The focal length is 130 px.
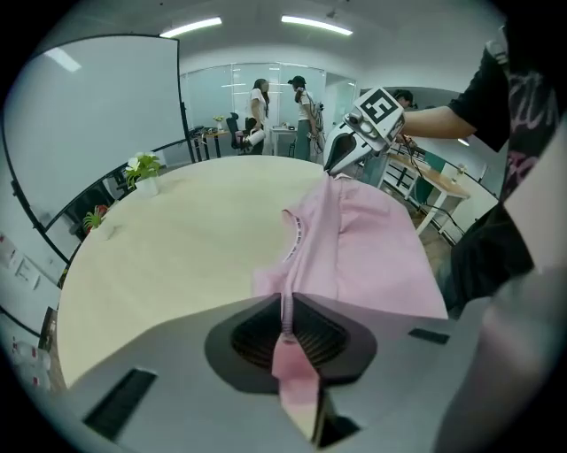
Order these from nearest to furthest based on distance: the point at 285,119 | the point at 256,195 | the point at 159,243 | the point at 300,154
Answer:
the point at 159,243 < the point at 256,195 < the point at 300,154 < the point at 285,119

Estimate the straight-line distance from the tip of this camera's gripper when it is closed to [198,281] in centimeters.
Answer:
13.8

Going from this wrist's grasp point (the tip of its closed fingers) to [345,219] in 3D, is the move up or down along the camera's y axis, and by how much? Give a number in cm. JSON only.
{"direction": "up", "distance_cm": 7.0}

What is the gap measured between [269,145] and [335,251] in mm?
3611

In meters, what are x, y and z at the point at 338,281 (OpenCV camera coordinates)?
(0.070, 0.068, 0.157)

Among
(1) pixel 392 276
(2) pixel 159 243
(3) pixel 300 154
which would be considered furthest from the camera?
(3) pixel 300 154

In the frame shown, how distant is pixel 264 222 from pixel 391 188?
9.970 ft

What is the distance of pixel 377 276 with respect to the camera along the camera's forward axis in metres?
0.162

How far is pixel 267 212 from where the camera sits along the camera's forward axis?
0.909ft

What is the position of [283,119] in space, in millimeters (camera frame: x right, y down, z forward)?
(6, -2668, 2706)

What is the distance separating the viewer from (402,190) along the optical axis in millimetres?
2004

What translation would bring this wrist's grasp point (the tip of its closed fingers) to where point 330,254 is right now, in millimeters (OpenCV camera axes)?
(58, -16, 73)

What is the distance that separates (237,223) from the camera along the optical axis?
0.822ft

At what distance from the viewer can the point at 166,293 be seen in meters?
0.141

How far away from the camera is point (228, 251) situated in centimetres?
20.1

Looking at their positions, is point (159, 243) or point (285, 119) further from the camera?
point (285, 119)

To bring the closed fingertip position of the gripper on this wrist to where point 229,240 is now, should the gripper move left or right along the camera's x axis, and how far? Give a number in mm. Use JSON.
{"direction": "left", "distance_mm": 102}

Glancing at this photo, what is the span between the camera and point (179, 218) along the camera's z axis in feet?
0.847

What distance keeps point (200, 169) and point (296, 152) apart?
2.017m

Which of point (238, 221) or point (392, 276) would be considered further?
point (238, 221)

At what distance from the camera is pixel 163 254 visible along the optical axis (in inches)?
7.37

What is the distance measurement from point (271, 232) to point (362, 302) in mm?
176

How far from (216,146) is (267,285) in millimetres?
3035

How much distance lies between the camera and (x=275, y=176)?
427 millimetres

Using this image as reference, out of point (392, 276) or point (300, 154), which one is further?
point (300, 154)

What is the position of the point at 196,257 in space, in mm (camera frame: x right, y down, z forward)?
(-140, 46, 190)

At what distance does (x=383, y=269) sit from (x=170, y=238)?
1.231 ft
